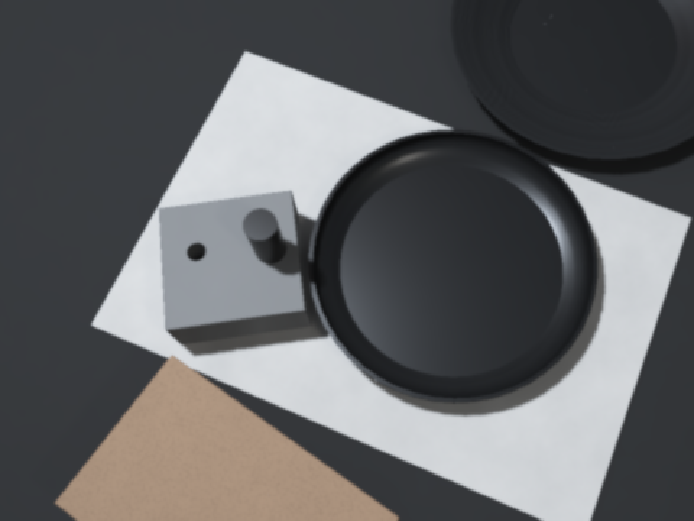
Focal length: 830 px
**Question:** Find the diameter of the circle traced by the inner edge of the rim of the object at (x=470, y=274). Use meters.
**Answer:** 0.216 meters

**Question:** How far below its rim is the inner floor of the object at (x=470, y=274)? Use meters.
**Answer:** 0.019 meters

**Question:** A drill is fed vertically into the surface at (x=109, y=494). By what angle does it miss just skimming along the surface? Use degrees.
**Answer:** 90°

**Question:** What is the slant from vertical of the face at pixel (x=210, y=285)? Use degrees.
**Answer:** 90°

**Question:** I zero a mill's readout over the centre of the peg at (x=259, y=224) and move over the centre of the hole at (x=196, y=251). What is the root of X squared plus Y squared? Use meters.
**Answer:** 0.055 meters

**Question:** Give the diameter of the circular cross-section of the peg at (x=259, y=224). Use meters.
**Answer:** 0.024 meters

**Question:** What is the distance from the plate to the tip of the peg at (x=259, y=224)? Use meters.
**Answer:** 0.049 meters

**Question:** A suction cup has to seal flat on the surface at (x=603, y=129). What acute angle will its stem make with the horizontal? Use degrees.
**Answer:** 69°

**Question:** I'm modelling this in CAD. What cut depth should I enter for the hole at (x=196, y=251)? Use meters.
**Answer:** 0.024 meters

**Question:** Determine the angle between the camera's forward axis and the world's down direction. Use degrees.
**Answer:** 20°

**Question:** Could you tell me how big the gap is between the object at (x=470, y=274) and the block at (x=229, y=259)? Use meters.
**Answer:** 0.004 meters

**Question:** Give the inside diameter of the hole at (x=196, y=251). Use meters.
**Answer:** 0.015 meters

